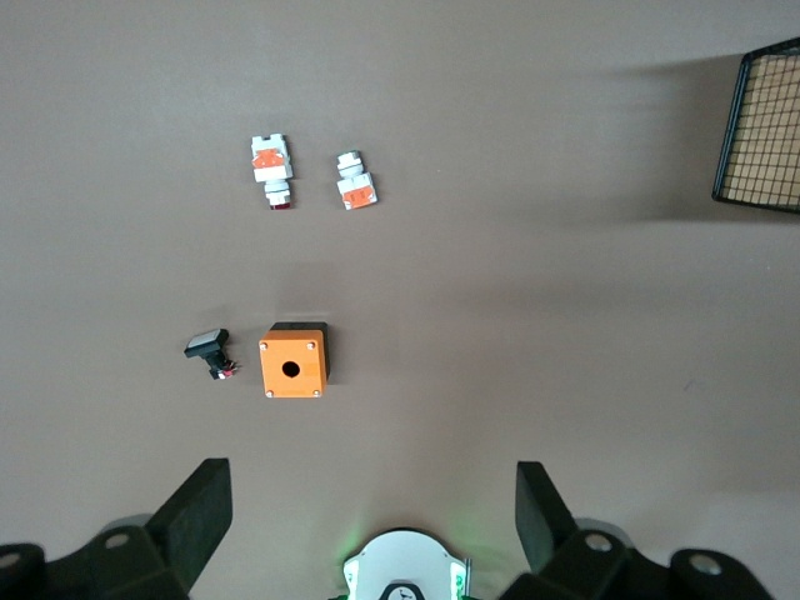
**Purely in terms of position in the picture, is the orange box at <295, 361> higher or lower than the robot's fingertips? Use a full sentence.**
In the picture, the orange box at <295, 361> appears higher than the robot's fingertips.

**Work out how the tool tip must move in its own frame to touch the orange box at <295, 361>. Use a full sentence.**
It's 12.1 centimetres left, 4.3 centimetres down and 41.9 centimetres forward in the gripper's frame.

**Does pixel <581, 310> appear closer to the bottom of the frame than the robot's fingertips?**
No.

